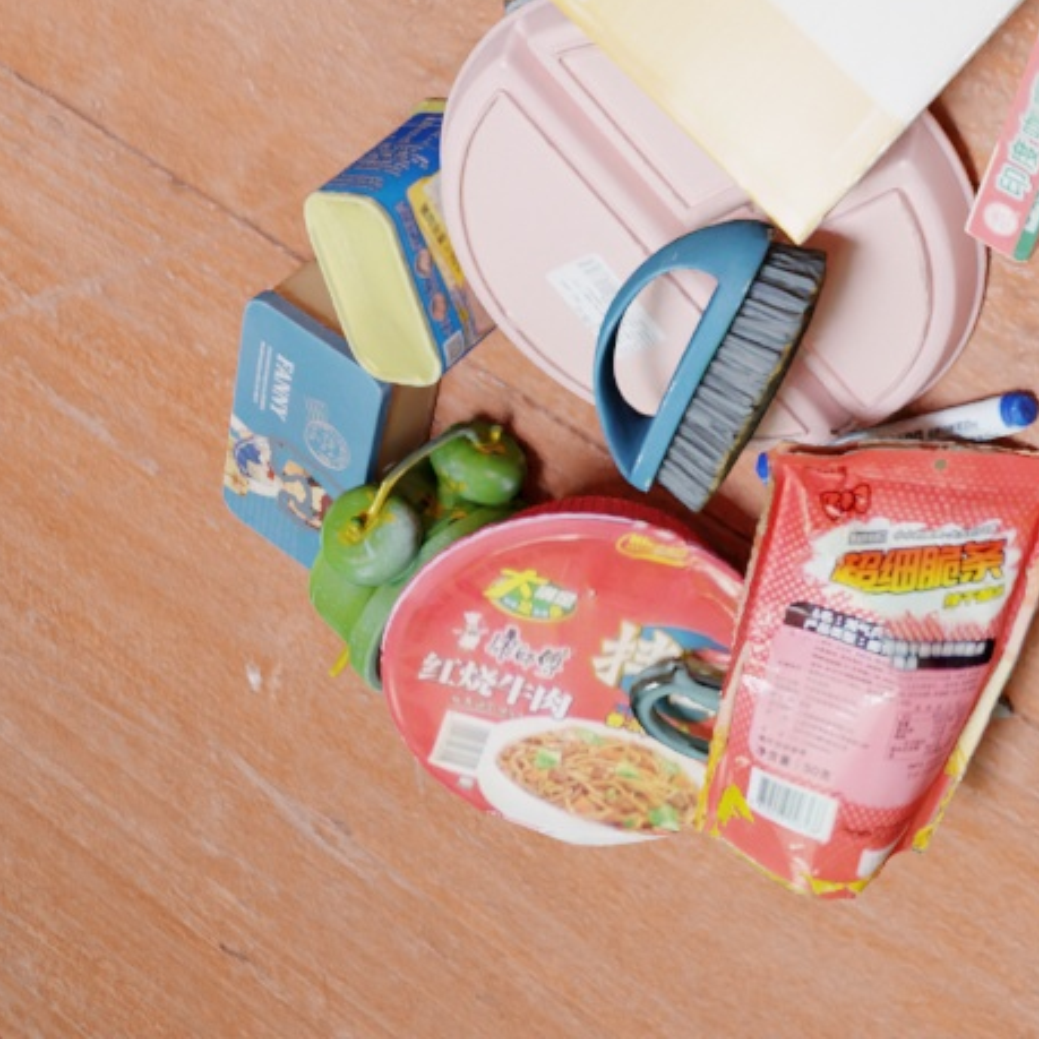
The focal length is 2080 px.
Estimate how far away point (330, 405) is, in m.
1.009
